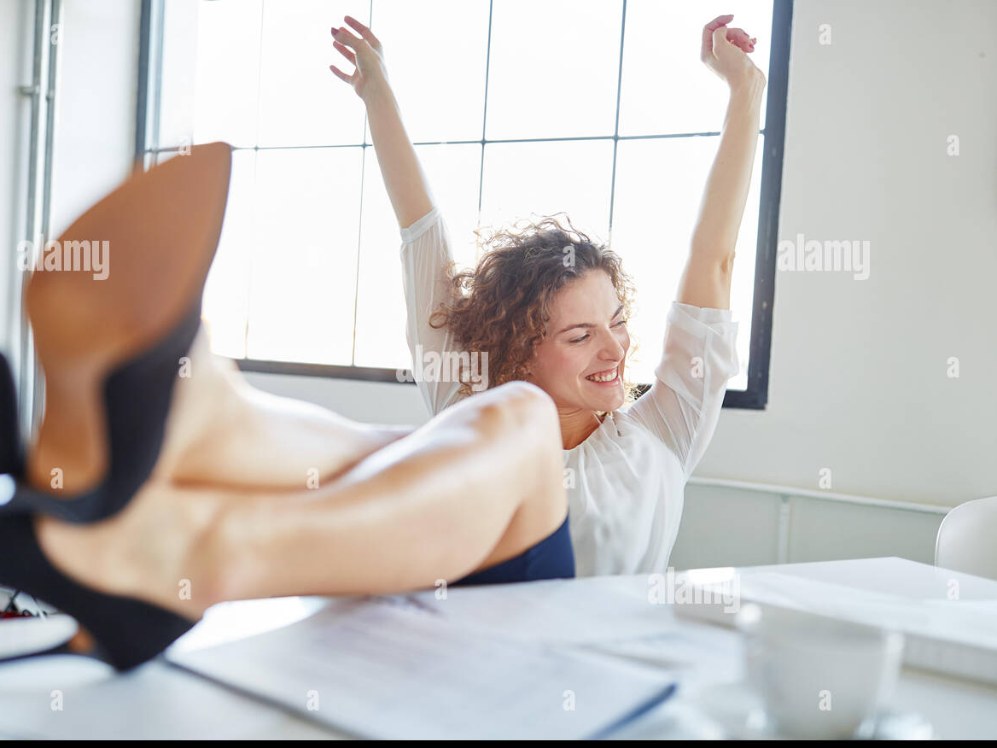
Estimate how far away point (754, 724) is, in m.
0.479
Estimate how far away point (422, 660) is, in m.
0.501
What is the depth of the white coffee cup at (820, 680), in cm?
45.3
